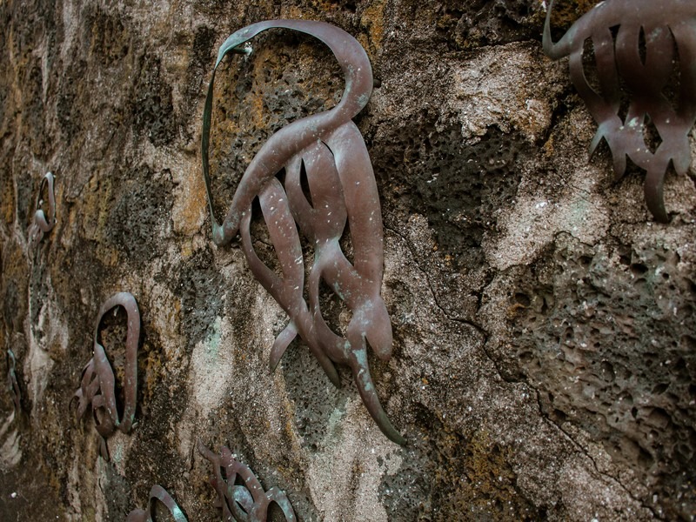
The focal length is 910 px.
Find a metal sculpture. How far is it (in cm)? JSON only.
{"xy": [317, 218], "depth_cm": 101.6}
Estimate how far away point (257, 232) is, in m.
1.107
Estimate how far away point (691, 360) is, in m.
0.842
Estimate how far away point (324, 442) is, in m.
1.038
